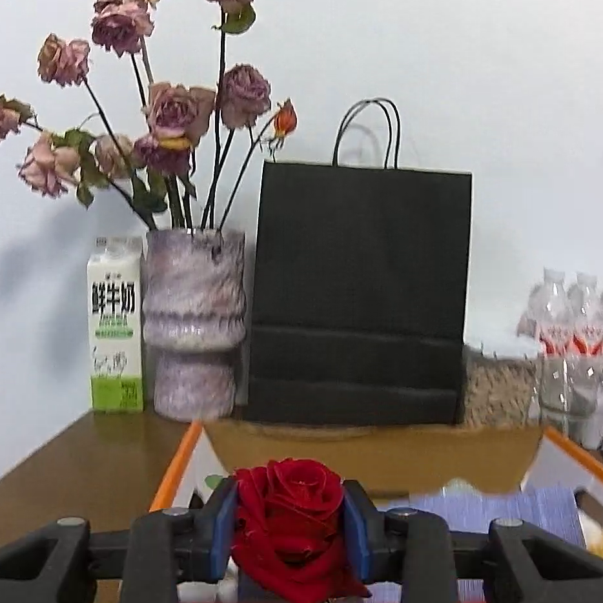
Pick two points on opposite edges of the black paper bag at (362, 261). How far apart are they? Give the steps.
Actual span ≈ 24.9 cm
Edge pixels: (256, 256), (467, 267)
Span in pixels = √((467 − 256)² + (267 − 256)²) = 211 px
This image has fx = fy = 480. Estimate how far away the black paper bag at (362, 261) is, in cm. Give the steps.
Distance = focal length × actual span ÷ span in pixels = 480 × 24.9 ÷ 211 = 56.6 cm
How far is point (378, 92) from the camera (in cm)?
59.2
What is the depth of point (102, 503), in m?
0.397
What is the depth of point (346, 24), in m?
0.566
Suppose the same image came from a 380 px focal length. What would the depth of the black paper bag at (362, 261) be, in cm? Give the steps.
Distance = focal length × actual span ÷ span in pixels = 380 × 24.9 ÷ 211 = 44.8 cm
